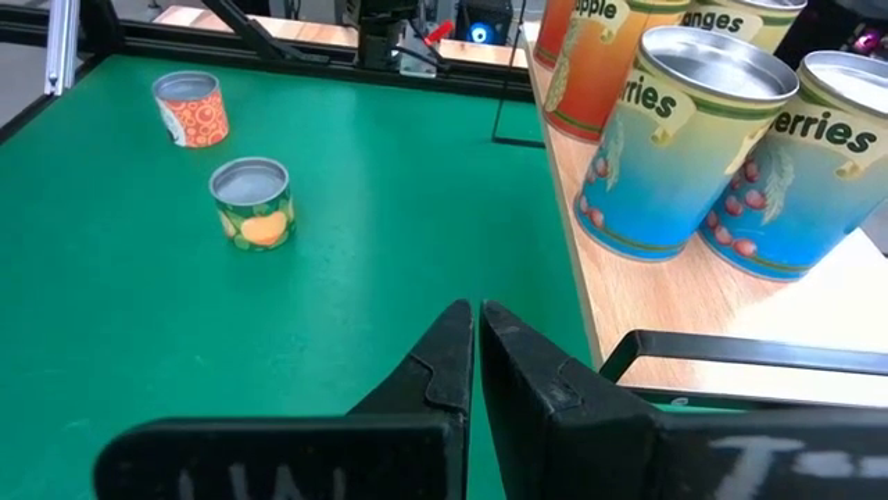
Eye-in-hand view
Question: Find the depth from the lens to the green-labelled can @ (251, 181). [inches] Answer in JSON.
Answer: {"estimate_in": 15.6}

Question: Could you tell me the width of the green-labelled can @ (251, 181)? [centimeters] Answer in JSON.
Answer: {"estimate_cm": 5.8}

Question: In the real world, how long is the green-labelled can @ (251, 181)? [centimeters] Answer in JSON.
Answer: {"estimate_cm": 8.4}

